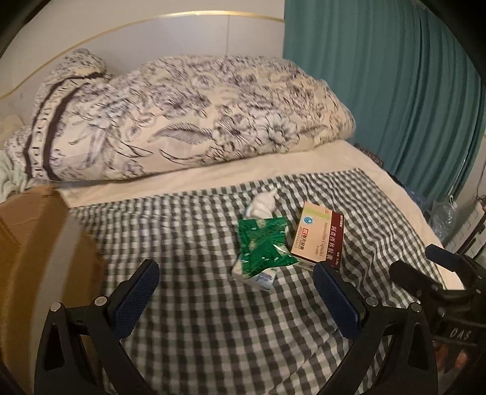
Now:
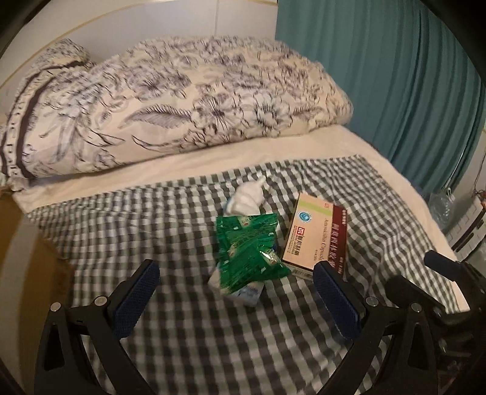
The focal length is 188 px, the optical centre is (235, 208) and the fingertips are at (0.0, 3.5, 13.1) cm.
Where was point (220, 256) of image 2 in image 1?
[242, 250]
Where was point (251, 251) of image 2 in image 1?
[267, 244]
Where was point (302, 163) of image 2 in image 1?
[307, 176]
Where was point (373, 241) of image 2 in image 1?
[367, 241]
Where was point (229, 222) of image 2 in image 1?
[248, 223]
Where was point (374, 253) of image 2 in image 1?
[368, 251]
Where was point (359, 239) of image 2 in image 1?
[355, 240]
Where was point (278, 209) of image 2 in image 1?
[286, 215]
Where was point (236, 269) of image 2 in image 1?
[255, 259]
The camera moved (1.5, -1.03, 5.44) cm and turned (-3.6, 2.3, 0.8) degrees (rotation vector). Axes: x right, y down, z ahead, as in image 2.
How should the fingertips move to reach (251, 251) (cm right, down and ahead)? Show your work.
In image 1: (267, 244)
Lens distortion: small
Corrected for the turn = (267, 244) rotated by (3.6, -2.3, -0.8) degrees = (259, 231)
Parallax in y = 231 - 251 = -20 px
Pixels from centre = 231 - 208 = 23 px
Depth = (focal length · move down - pixels from centre · move ahead) / parallax = (188 · (-1.03) - 23 · 5.44) / (-20) = (-193.64 - 125.12) / (-20) = -318.76 / (-20) = 15.9 cm
Right of the camera = (x - centre x) · depth / focal length = (251 - 235) · 15.9 / 188 = 1.4 cm
Down from the camera = (y - centre y) · depth / focal length = (251 - 208) · 15.9 / 188 = 3.6 cm
Offset = (right, down, depth) - fingertips = (1.4, 3.6, 15.9) - (0.0, 3.5, 13.1) = (1.4, 0.1, 2.8) cm
If I closed now, would that point be between the fingertips? no
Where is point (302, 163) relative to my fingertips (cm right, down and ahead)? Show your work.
In image 1: (307, 176)
Lens distortion: small
Corrected for the turn = (307, 176) rotated by (3.6, -2.3, -0.8) degrees = (299, 163)
Parallax in x = 299 - 302 = -3 px, too small to triangulate
Depth ≈ 31.8 cm
Right of the camera ≈ 12.0 cm
Down from the camera ≈ -8.2 cm
Offset = (right, down, depth) - fingertips = (12.0, -8.2, 31.8) - (0.0, 3.5, 13.1) = (12.0, -11.7, 18.7) cm
If I closed now, would that point be between the fingertips? no
